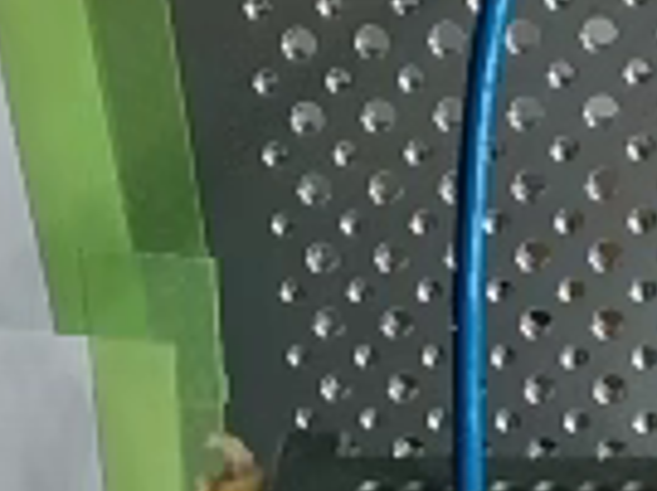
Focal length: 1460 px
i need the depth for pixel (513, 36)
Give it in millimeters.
Around 383 mm
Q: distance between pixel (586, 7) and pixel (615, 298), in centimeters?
Around 8.0 cm
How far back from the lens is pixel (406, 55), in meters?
Around 0.388 m
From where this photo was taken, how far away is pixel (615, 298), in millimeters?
Around 396 mm
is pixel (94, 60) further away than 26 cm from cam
Yes
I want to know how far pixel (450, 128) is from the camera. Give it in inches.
Around 15.4 in
